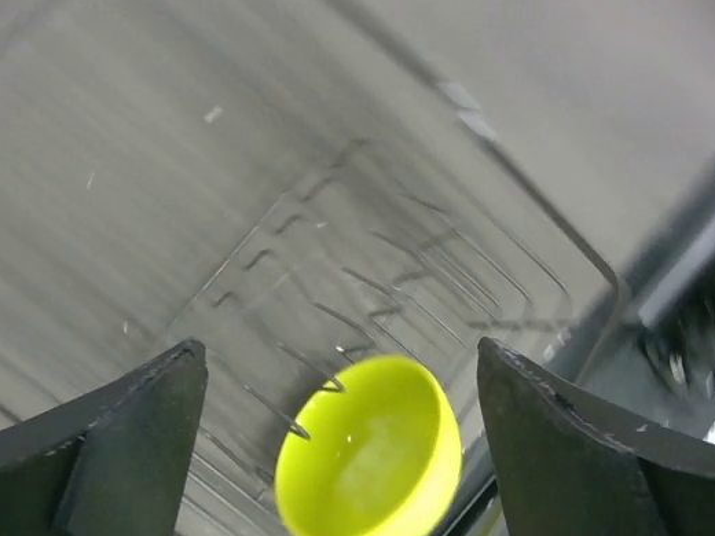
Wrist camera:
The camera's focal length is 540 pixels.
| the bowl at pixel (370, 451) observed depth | 12.4 in |
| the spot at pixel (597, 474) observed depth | 3.1 in |
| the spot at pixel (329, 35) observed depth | 16.0 in |
